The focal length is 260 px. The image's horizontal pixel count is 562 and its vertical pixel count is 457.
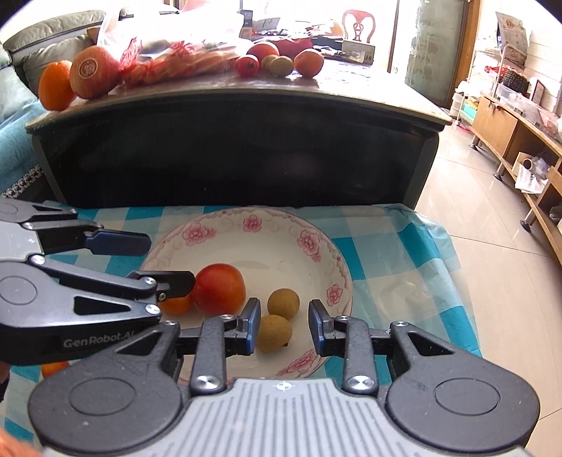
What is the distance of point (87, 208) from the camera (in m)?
0.304

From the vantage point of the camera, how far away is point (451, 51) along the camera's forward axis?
153.9 cm

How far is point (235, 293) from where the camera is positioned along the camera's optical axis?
0.600 ft

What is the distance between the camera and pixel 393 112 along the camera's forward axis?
0.205 metres

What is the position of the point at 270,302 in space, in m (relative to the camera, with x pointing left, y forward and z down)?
(0.010, 0.194, 0.044)

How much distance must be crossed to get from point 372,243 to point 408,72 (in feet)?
8.216

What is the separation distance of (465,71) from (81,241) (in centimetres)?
269.8

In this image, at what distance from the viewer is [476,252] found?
0.636 metres

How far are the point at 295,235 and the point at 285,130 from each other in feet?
0.342

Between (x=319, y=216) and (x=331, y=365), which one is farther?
(x=319, y=216)

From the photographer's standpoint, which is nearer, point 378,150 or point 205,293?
point 205,293

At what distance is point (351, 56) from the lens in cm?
49.4

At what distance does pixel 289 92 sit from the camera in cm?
20.5

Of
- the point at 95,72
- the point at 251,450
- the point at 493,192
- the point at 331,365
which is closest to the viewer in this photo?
the point at 251,450

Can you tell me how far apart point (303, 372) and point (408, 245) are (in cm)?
17.6

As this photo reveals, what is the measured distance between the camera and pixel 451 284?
20.5cm

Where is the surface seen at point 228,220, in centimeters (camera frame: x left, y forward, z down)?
(5.4, 25.1, -2.3)

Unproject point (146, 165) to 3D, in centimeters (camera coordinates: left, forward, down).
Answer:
(16.3, 27.1, -9.4)

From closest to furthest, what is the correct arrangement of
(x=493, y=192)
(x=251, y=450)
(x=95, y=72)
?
(x=251, y=450) → (x=95, y=72) → (x=493, y=192)

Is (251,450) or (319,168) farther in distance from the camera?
(319,168)

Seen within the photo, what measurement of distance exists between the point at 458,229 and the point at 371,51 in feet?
1.957

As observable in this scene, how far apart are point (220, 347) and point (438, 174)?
1.183 m

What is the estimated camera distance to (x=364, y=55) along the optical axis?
501 millimetres
